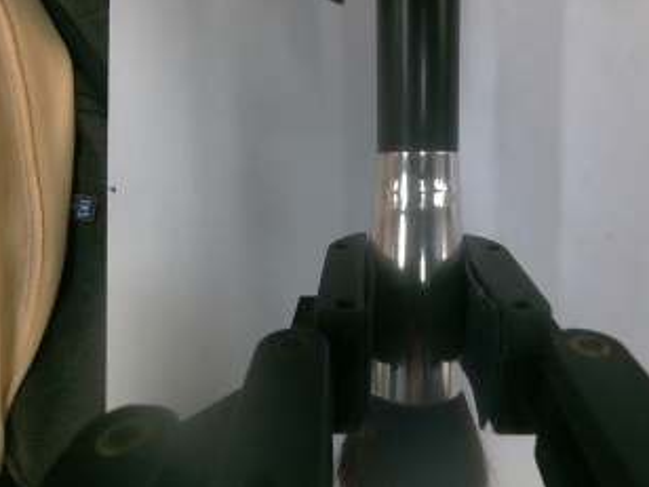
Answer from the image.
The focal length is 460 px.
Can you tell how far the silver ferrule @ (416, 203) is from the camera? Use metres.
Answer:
0.074 m.
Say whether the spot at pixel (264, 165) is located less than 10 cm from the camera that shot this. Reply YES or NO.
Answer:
NO.
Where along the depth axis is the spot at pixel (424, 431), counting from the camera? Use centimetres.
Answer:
7.7 cm.
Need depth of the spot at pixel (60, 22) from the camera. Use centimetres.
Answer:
24.2 cm.
